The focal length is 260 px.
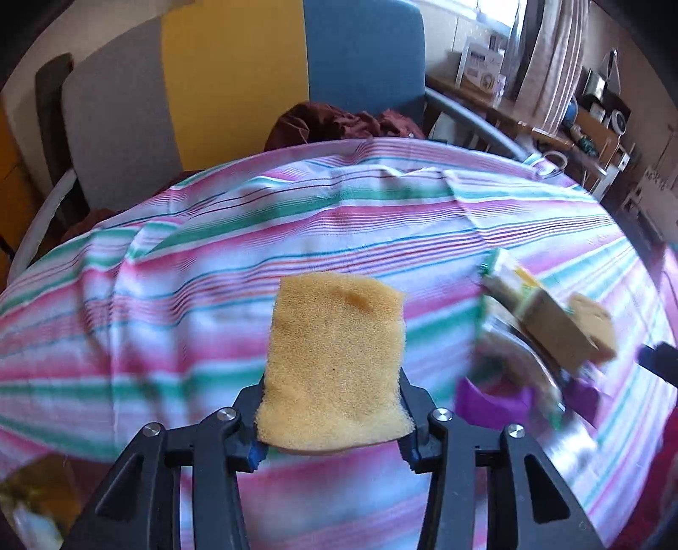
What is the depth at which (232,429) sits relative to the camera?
0.070 m

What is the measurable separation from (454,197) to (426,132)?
37.64 inches

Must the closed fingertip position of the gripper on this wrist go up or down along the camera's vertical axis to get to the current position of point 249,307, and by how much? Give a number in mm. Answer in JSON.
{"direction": "up", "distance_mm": 26}

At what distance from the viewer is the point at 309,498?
110 mm

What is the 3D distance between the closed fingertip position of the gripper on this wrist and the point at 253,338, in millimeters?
59

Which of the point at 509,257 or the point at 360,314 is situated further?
the point at 509,257

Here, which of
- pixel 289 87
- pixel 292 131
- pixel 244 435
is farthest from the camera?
pixel 289 87

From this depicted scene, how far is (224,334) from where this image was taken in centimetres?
15.8

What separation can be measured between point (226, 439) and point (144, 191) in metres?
0.809

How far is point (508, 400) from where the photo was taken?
0.115 metres

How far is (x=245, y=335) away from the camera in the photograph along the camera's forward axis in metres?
0.160

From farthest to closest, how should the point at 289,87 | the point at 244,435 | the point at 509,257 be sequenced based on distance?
1. the point at 289,87
2. the point at 509,257
3. the point at 244,435

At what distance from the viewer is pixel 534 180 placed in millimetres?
336

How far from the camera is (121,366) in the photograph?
0.135 m

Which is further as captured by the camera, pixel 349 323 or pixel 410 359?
pixel 410 359

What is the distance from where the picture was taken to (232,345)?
0.507ft

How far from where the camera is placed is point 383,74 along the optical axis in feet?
1.740

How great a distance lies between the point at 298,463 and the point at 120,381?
136 millimetres

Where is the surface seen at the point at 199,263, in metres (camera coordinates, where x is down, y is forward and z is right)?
(-0.025, 0.188, -0.107)

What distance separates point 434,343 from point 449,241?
0.104 meters

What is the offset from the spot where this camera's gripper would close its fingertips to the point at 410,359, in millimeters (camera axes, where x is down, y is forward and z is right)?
(8, 30, 50)

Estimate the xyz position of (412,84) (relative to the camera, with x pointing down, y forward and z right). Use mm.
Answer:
(-631, 564, 236)

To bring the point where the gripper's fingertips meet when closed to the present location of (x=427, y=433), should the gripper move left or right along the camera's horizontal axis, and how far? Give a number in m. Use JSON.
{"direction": "right", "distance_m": 0.030}

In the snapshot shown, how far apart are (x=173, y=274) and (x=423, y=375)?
0.203m

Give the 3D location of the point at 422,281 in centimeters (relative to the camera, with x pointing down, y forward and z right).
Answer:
(-1.0, 19.3, 6.9)

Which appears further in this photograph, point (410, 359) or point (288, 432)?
point (410, 359)
